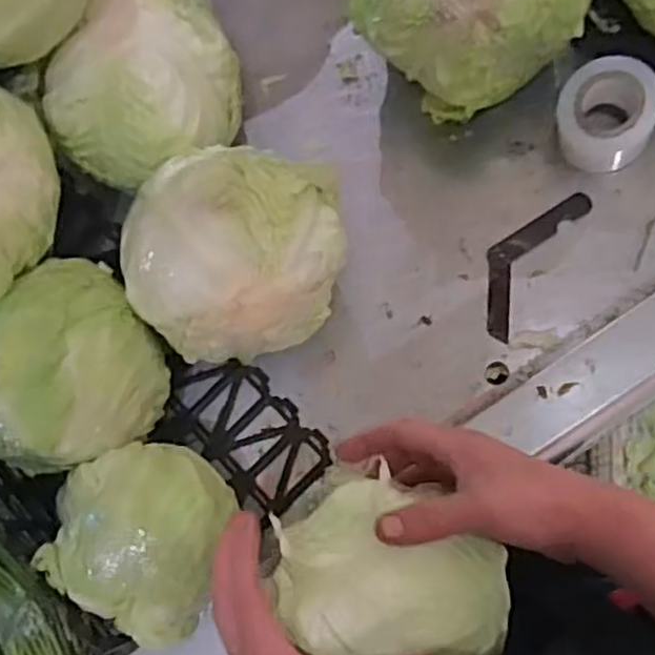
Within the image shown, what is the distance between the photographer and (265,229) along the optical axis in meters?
0.499

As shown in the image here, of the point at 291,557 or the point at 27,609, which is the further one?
the point at 27,609

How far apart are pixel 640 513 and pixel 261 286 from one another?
0.880 feet

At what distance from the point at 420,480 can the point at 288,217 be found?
0.191 metres

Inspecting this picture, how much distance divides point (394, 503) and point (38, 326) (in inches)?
10.08

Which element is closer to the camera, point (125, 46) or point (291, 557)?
point (291, 557)

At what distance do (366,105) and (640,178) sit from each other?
8.86 inches

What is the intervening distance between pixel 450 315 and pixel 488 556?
0.760ft

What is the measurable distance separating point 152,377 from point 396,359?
0.624 feet

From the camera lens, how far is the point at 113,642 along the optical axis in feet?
1.590

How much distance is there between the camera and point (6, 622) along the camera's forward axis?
52.0 cm

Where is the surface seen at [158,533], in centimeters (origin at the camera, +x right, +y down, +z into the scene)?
(-10.9, 13.3, 46.2)

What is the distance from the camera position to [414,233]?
629 millimetres

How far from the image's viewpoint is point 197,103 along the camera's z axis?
563 millimetres

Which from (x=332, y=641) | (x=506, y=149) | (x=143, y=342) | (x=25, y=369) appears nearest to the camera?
(x=332, y=641)

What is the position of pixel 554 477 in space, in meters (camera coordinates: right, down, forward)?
(0.120, 0.082, 0.393)

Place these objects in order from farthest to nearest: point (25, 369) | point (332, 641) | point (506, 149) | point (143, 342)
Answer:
point (506, 149) → point (143, 342) → point (25, 369) → point (332, 641)

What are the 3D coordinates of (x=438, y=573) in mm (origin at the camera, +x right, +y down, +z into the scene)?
(62, 137, 398)

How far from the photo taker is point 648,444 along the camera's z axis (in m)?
1.220

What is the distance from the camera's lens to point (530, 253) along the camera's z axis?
2.005ft

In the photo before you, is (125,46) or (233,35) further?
(233,35)

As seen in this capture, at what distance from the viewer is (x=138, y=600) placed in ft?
1.518

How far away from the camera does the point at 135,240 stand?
0.522 meters
